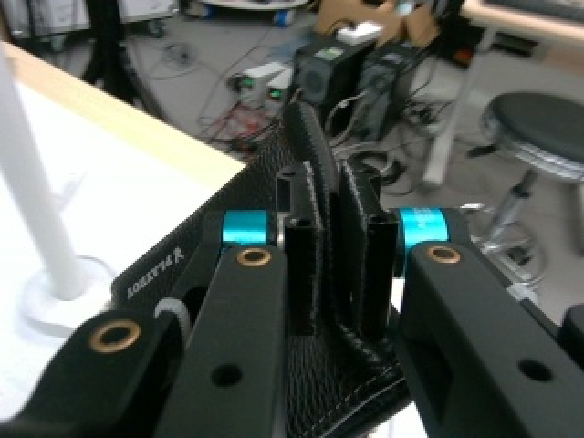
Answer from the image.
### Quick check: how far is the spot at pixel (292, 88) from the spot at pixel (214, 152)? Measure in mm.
Roughly 1150 mm in a straight line.

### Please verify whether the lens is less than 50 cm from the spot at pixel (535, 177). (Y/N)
N.

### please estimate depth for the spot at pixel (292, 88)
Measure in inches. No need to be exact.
60 in.

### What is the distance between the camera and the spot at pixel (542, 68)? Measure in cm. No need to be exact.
It's 136 cm away.

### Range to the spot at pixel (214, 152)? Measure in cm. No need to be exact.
Roughly 45 cm from the viewpoint.

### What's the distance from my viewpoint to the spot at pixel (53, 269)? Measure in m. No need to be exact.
Around 0.24 m.

